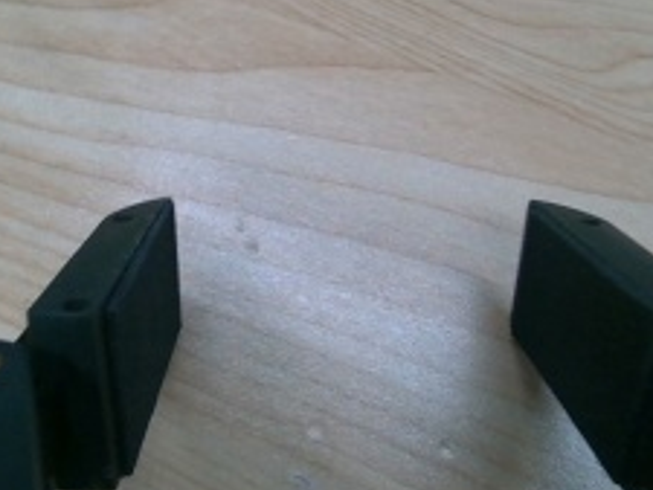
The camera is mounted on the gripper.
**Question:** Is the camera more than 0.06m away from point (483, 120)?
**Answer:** yes

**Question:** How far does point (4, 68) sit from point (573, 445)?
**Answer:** Estimated: 13.4cm.

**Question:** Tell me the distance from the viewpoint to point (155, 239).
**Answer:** Roughly 8.4cm.

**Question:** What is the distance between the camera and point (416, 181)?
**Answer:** Roughly 12.6cm from the viewpoint.

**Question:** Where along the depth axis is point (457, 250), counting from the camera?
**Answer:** The depth is 12.0cm.

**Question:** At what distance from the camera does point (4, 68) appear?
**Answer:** About 13.3cm from the camera.

